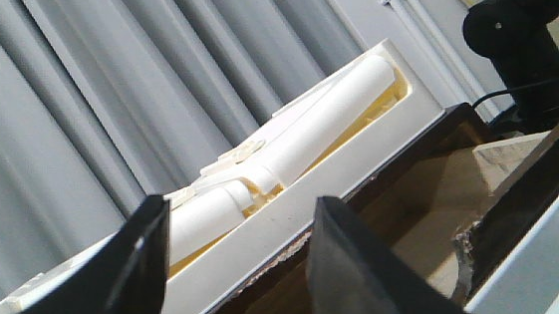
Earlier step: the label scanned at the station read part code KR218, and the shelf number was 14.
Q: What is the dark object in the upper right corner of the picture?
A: It is a black, rounded piece of equipment with a dark cable beside it.
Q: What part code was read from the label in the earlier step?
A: KR218
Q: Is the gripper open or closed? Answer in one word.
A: Open
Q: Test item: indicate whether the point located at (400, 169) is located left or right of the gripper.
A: right
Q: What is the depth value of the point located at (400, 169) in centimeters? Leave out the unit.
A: 34.0
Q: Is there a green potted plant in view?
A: No, there isn't.
